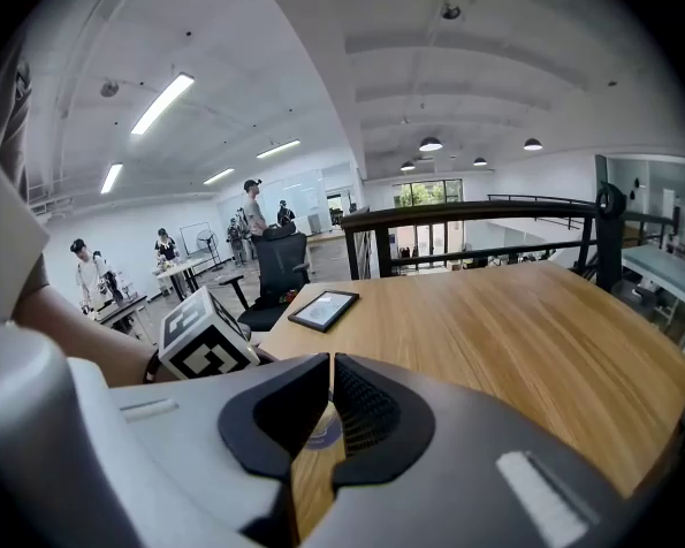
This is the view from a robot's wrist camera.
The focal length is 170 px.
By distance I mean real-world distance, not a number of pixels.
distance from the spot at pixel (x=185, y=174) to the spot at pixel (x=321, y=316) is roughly 7299 mm
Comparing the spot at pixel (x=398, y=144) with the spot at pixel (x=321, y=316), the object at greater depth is the spot at pixel (x=398, y=144).
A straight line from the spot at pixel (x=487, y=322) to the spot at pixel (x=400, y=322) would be 229 mm long.
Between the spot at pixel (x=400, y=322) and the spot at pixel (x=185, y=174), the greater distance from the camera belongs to the spot at pixel (x=185, y=174).
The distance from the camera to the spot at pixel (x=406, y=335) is 399 mm.
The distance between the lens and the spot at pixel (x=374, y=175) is 6628 mm.
